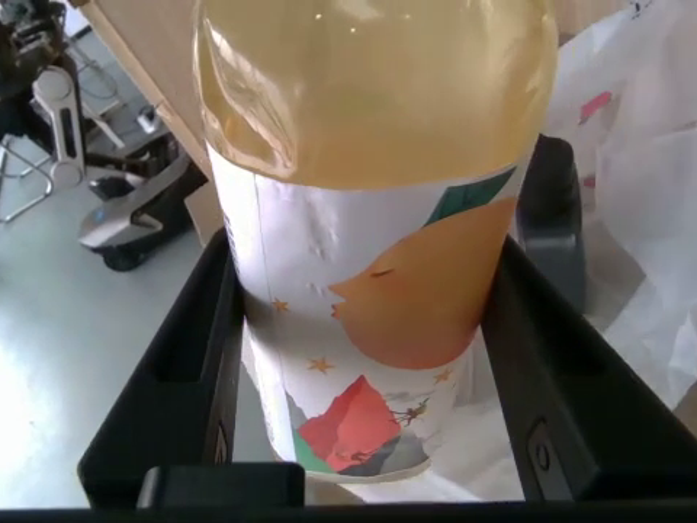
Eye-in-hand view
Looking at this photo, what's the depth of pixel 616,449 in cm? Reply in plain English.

The camera is separated from pixel 616,449 by 7.3 cm.

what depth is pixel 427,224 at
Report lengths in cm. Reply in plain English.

Judging by eye, pixel 427,224 is 8.7 cm from the camera.

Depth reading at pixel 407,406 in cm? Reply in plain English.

The range from the camera to pixel 407,406 is 12.6 cm.

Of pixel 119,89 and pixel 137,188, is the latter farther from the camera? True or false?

false

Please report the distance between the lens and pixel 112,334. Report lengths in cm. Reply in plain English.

From where the picture was taken, pixel 112,334 is about 165.7 cm away.

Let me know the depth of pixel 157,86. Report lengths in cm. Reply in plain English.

The scene depth at pixel 157,86 is 54.8 cm.

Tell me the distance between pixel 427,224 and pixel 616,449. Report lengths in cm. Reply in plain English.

The 3D distance between pixel 427,224 and pixel 616,449 comes to 4.5 cm.

